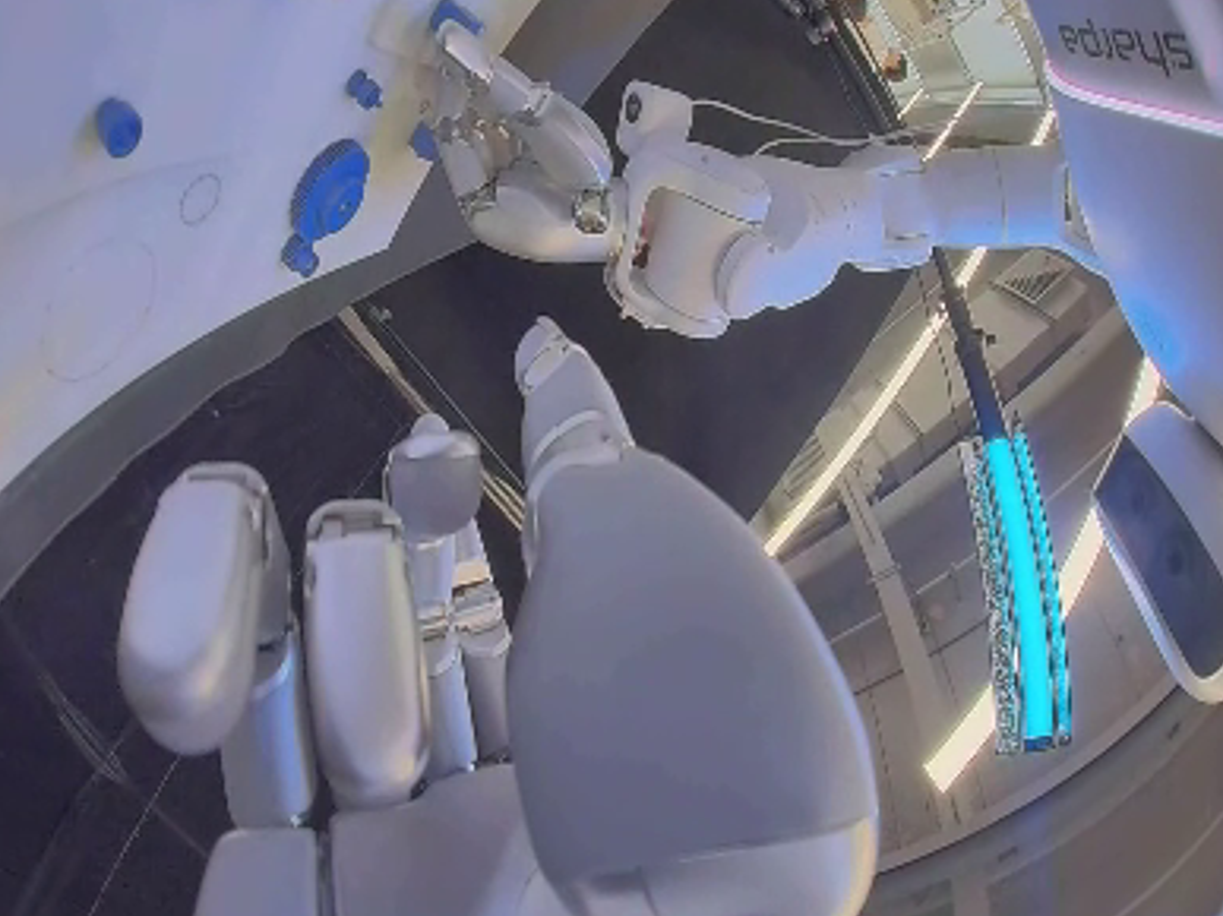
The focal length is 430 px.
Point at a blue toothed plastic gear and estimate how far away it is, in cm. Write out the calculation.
Pixel: (330, 191)
Edge pixels: (307, 237), (353, 144)
Apparent span = √((353 - 307)² + (237 - 144)²) = 104 px
True span ≈ 5.6 cm
Depth = focal length · true span / apparent span = 430 · 5.6 / 104 = 23.2 cm
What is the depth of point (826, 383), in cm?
125.2
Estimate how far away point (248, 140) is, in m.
0.14
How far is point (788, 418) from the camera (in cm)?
126.6
